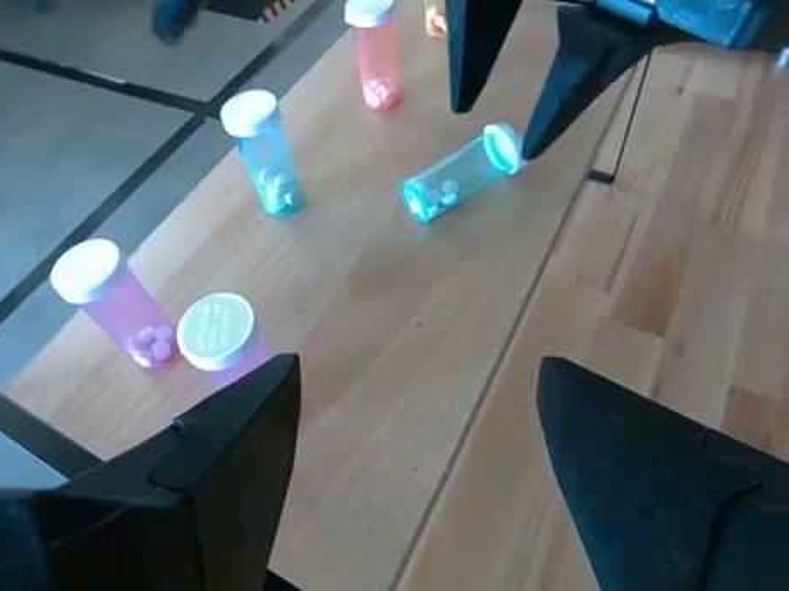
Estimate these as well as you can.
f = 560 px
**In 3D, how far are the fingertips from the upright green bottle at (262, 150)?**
187 millimeters

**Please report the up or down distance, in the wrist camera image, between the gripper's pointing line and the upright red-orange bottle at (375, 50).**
up: 73 millimeters

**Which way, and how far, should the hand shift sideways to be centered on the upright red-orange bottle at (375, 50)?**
left: 13 millimeters

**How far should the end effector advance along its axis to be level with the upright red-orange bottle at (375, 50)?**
241 millimeters

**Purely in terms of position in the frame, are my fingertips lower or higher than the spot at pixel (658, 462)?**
higher

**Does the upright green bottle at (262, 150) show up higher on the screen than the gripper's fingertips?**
yes

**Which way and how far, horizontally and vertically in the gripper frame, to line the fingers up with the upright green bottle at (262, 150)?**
left: 66 millimeters, then up: 26 millimeters

